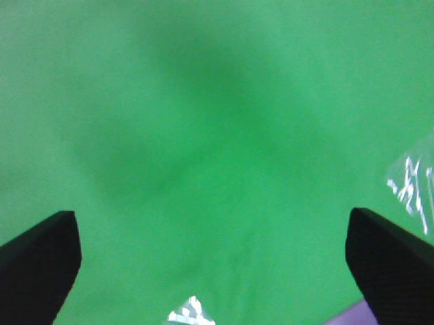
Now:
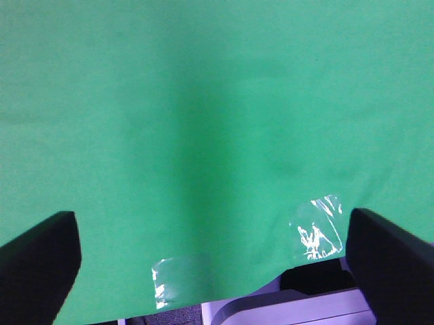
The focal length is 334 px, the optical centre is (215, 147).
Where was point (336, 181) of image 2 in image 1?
[200, 279]
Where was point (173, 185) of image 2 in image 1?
out of view
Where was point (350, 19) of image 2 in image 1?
[111, 52]
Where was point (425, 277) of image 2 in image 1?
on the gripper
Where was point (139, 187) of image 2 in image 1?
out of view
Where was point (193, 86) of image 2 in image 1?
out of view
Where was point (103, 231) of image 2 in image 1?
out of view
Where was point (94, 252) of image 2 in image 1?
out of view
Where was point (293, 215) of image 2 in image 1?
out of view
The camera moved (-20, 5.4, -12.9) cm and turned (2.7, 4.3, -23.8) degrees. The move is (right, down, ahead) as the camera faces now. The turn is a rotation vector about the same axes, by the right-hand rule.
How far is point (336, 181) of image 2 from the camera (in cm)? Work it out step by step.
Same point in image 1: (200, 279)
Lens distortion: small
Without the rotation = (200, 279) rotated by (-2.7, -4.3, 23.8) degrees = (118, 276)
Disparity in x = 118 - 336 = -218 px
Pixels from centre = 118 - 215 = -97 px
Depth = (focal length · move right - pixels from centre · move ahead) / disparity = (334 · (-20) - (-97) · (-12.9)) / (-218) = (-6680 - 1251.3) / (-218) = -7931.3 / (-218) = 36.4 cm
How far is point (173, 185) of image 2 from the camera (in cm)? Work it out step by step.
Same point in image 1: out of view, so can't triangulate
Depth ≈ 34.8 cm
